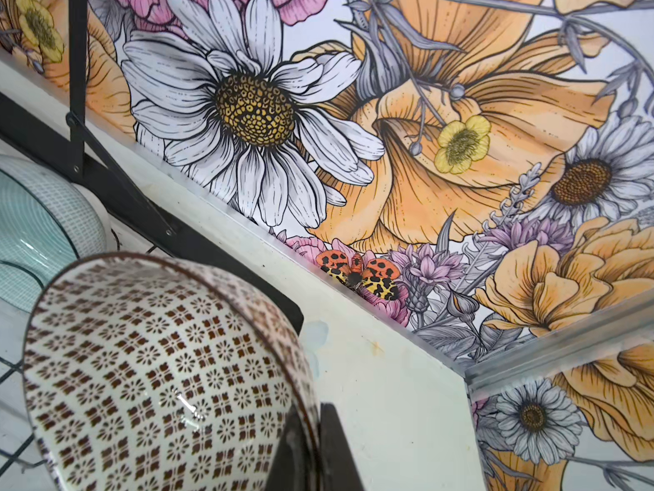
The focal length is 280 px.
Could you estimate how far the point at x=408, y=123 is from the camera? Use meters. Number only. 0.338
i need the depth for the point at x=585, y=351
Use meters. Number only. 0.435
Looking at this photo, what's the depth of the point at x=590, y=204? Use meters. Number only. 0.355
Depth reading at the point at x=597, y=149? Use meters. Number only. 0.325
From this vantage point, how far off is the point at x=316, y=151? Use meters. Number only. 0.372
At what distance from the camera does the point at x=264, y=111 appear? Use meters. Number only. 0.356
